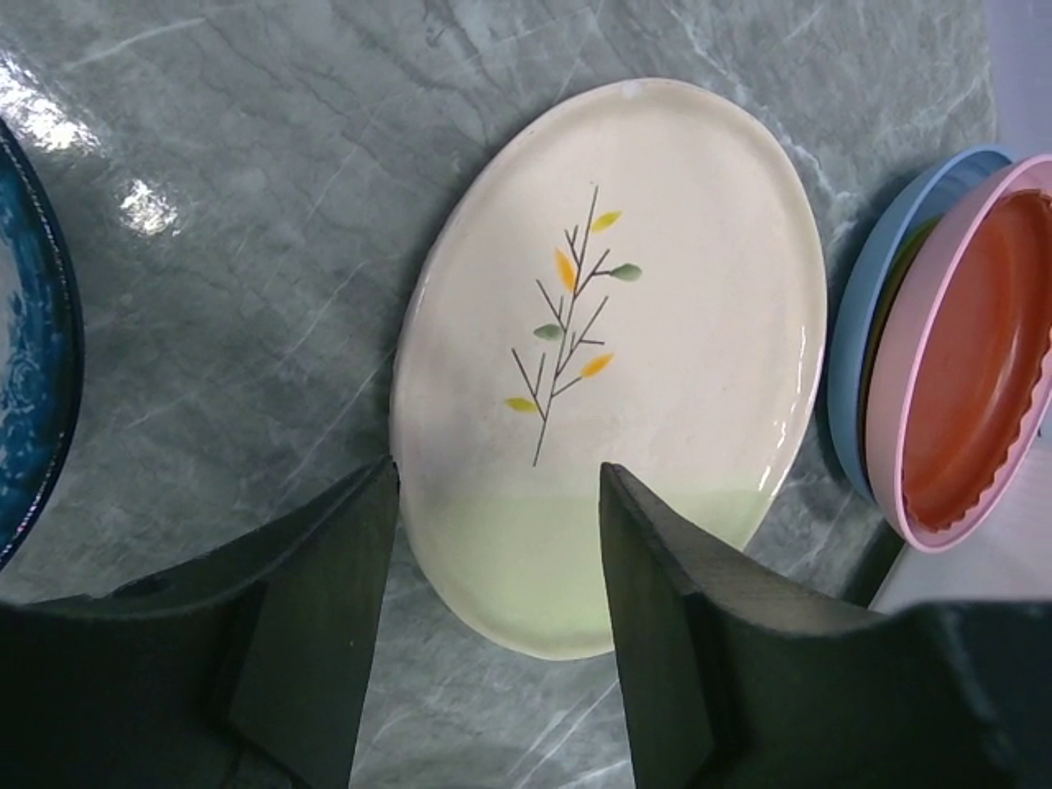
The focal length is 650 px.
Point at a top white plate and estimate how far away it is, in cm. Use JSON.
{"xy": [618, 303], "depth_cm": 22.3}
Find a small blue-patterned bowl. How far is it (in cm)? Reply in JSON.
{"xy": [41, 327], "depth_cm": 9.6}
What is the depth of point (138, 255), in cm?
14.5
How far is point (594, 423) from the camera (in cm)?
23.0
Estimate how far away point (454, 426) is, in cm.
19.5
